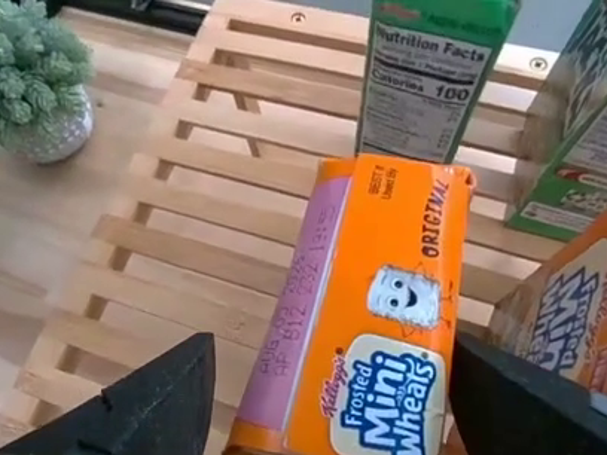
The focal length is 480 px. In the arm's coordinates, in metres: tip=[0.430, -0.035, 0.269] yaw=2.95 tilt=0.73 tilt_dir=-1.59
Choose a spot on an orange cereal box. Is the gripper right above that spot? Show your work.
Orange cereal box: at (362, 335)
Spot straight below the gripper: (334, 349)
Gap right in the image ≈ 0.006 m
Gap up in the image ≈ 0.000 m
Image right, in the arm's axes = (cos(yaw), sin(yaw)) = (cos(2.95), sin(2.95)) = (-0.982, 0.190)
Image up, in the arm's axes = (-sin(yaw), cos(yaw)) = (-0.190, -0.982)
Move = gap right × image right + gap up × image up = 0.006 × (-0.982, 0.190) + 0.000 × (-0.190, -0.982) = (-0.006, 0.001) m
Goal = tip + move = (0.430, -0.035) + (-0.006, 0.001) = (0.424, -0.034) m
Distance to move = √((-0.006)² + 0.001²) = 0.006 m
Lined up (within 0.02 m)? 0.006 < 0.02, so yes
